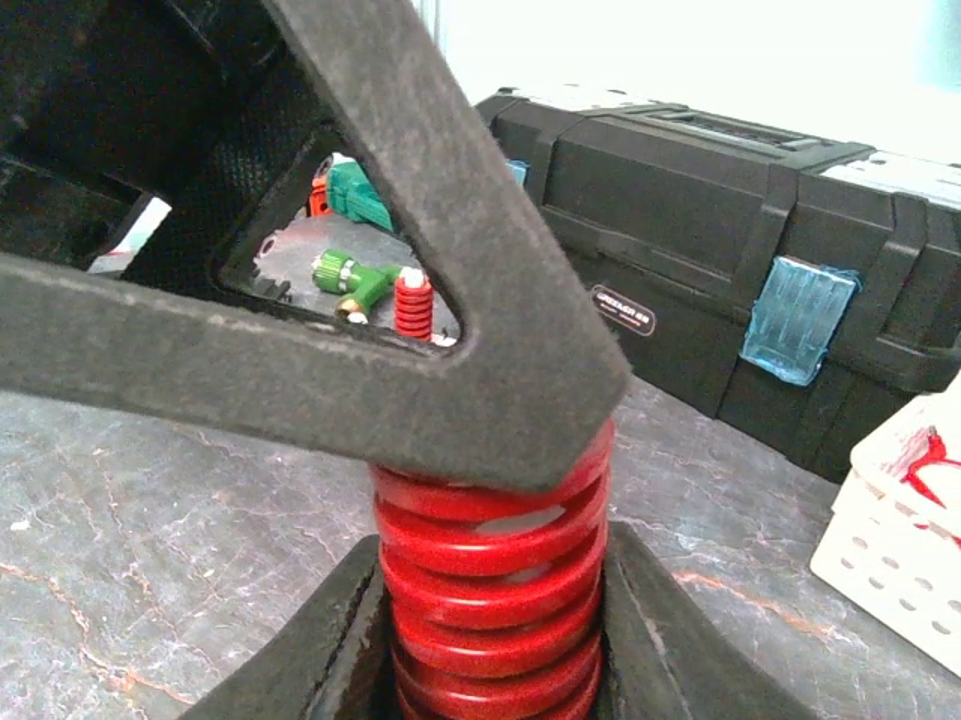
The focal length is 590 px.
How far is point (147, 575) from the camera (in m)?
0.282
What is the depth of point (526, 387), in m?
0.060
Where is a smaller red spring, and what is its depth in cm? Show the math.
Position in the image: (412, 288)
Opposite edges: (395, 305), (433, 305)
Size in pixels = 433 - 395 = 38 px
Physical size ~ 2.7 cm
Depth = focal length * physical size / size in pixels = 590 * 2.7 / 38 = 41.9 cm
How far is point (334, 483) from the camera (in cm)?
34.4
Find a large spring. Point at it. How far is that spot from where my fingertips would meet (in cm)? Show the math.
Where the fingertips would meet: pixel (482, 558), depth ~ 9.6 cm
Large spring: pixel (491, 573), depth ~ 6.8 cm
Ahead = object depth - fingertip depth = 6.8 - 9.6 = -2.8 cm
Right of the fingertips ~ 0.1 cm
Down from the fingertips ~ -0.8 cm
Total distance = sqrt(ahead**2 + right**2 + down**2) = sqrt((-2.8)**2 + 0.1**2 + (-0.8)**2) = 2.9 cm
